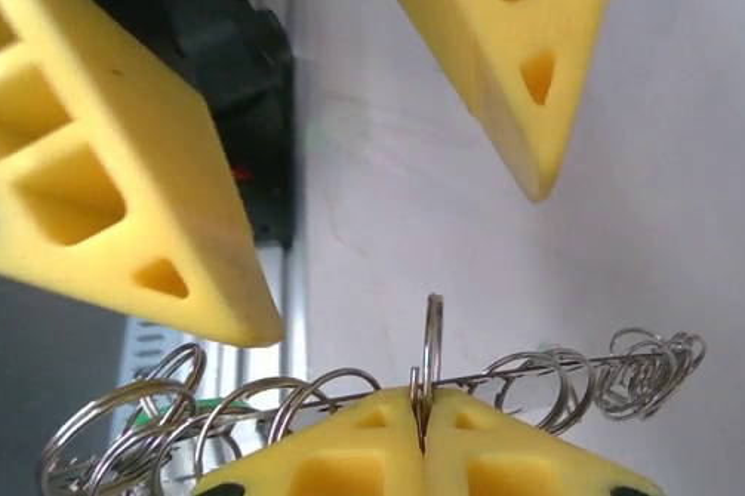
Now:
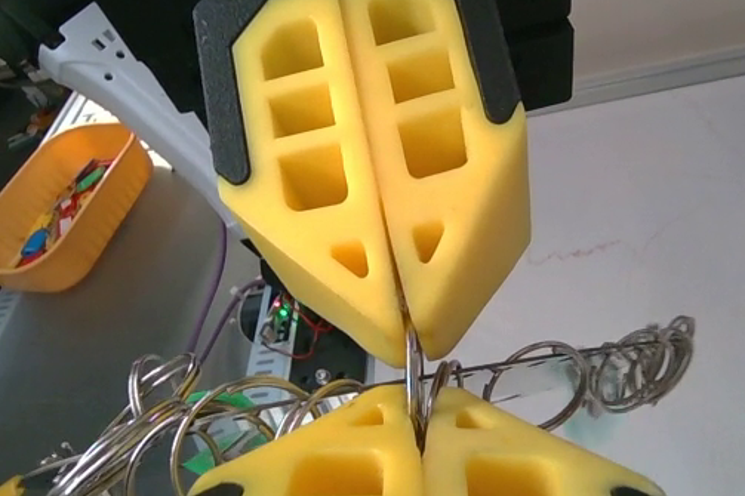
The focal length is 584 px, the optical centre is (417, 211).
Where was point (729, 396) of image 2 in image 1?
[692, 246]
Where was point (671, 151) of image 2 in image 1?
[629, 3]
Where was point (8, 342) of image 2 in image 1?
out of view
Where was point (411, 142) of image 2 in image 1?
moved
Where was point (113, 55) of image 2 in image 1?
out of view
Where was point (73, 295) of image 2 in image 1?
out of view
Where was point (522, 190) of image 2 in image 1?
moved
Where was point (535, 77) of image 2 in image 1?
moved
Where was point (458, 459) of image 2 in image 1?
on the gripper
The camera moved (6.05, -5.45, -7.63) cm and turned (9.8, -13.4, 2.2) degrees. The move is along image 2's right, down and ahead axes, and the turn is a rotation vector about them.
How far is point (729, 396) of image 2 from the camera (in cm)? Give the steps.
Same point in image 1: (692, 246)
Lens distortion: small
Corrected for the turn = (692, 246) rotated by (-9.8, 13.4, -2.2) degrees = (898, 347)
Disparity in x = 898 - 729 = 169 px
Pixels from centre = 898 - 417 = 481 px
Depth = (focal length * move right - pixels from centre * move ahead) / disparity = (584 * 6.05 - 481 * (-7.63)) / 169 = (3533.2 - (-3670.03)) / 169 = 7203.23 / 169 = 42.6 cm
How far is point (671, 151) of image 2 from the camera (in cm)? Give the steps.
Same point in image 1: (629, 3)
Lens distortion: small
Corrected for the turn = (629, 3) rotated by (-9.8, 13.4, -2.2) degrees = (779, 82)
Disparity in x = 779 - 671 = 108 px
Pixels from centre = 779 - 417 = 362 px
Depth = (focal length * move right - pixels from centre * move ahead) / disparity = (584 * 6.05 - 362 * (-7.63)) / 108 = (3533.2 - (-2762.06)) / 108 = 6295.26 / 108 = 58.3 cm
